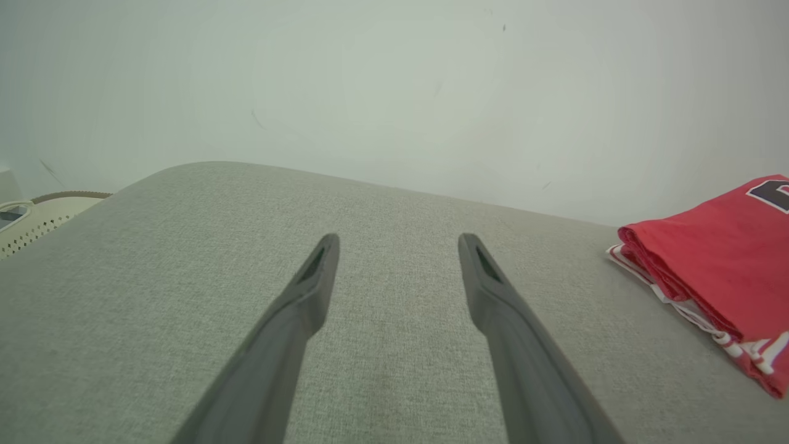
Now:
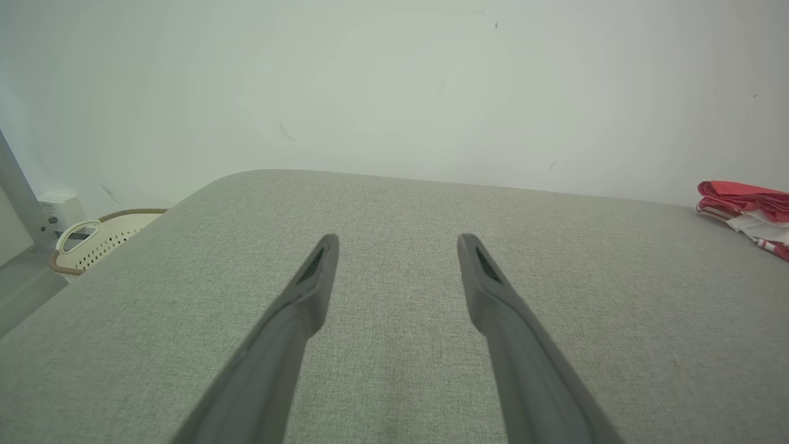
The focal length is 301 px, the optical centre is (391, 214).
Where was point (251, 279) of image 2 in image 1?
[169, 323]
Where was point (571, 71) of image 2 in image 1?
[581, 84]
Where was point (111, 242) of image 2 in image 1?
[45, 226]
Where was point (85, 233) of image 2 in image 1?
[18, 213]
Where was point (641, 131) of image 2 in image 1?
[645, 156]
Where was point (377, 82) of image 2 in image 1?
[367, 73]
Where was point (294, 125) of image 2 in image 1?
[267, 112]
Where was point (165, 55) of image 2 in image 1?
[120, 15]
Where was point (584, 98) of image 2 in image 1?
[590, 115]
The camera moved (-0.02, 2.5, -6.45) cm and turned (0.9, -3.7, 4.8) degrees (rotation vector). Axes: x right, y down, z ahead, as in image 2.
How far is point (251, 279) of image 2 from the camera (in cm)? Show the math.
In image 1: (169, 323)
Lens distortion: small
Without the rotation = (169, 323) rotated by (-0.9, 3.7, -4.8) degrees = (206, 340)
Disparity in y = 340 - 279 = 61 px
Pixels from centre = 340 - 214 = 126 px
Depth = (focal length * move down - pixels from centre * move ahead) / disparity = (301 * 2.5 - 126 * (-6.45)) / 61 = (752.5 - (-812.7)) / 61 = 1565.2 / 61 = 25.7 cm
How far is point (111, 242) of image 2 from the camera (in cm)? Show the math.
In image 1: (45, 226)
Lens distortion: too large to triangulate
Depth ~ 64.5 cm
